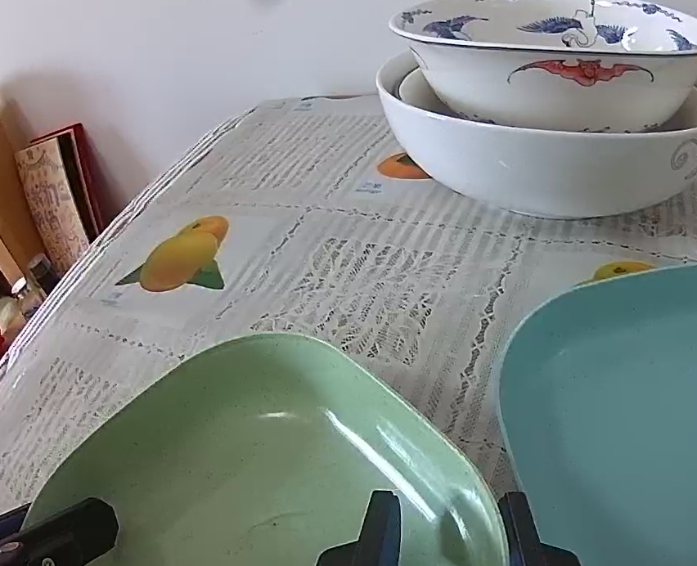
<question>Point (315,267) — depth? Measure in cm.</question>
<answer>25.8 centimeters</answer>
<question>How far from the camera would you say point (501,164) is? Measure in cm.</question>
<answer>20.8 centimeters</answer>
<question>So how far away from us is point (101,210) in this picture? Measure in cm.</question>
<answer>69.2 centimeters</answer>
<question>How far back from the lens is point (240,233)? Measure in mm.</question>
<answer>300 millimeters</answer>
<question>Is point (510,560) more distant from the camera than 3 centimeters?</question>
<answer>yep</answer>
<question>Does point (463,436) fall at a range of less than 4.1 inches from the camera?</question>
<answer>nope</answer>
